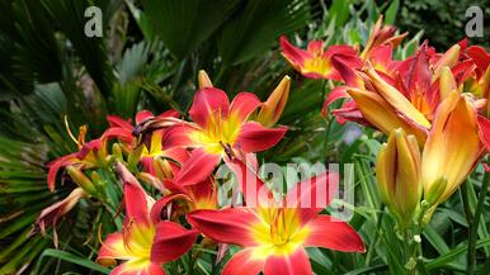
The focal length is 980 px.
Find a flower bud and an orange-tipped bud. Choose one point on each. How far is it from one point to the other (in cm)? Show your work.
Flower bud: pixel (400, 175), depth ≈ 60.6 cm
Orange-tipped bud: pixel (451, 148), depth ≈ 62.8 cm
Difference in the image plane ≈ 3.9 cm
Depth difference = 62.8 − 60.6 = 2.2 cm
Total distance = √(difference in the image plane² + depth difference²) = √(3.9² + 2.2²) = 4.5 cm
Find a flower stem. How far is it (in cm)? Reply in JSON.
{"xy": [474, 237], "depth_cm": 73.9}
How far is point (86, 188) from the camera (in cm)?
85.6
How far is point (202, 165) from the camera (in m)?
0.715
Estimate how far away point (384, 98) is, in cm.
65.4
